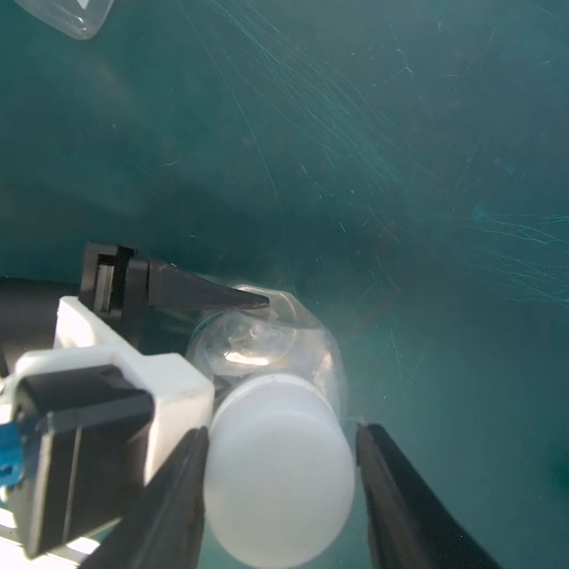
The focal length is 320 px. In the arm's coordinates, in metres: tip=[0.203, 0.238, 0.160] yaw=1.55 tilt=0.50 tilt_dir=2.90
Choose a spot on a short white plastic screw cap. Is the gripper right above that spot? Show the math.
Short white plastic screw cap: at (279, 472)
Spot straight below the gripper: (279, 449)
Gap right in the picture ≈ -0.001 m
Gap up in the picture ≈ -0.002 m
Picture right, in the arm's axes = (cos(yaw), sin(yaw)) = (cos(1.55), sin(1.55)) = (0.021, 1.000)
Picture up, in the arm's axes = (-sin(yaw), cos(yaw)) = (-1.000, 0.021)
Move = gap right * picture right + gap up * picture up = -0.001 * (0.021, 1.000) + (-0.002) * (-1.000, 0.021) = (0.002, -0.001) m
Goal = tip + move = (0.203, 0.238) + (0.002, -0.001) = (0.205, 0.237) m
Length of the move = sqrt(0.002^2 + (-0.001)^2) = 0.002 m
Lined up (within 0.02 m)? 0.002 < 0.02, so yes
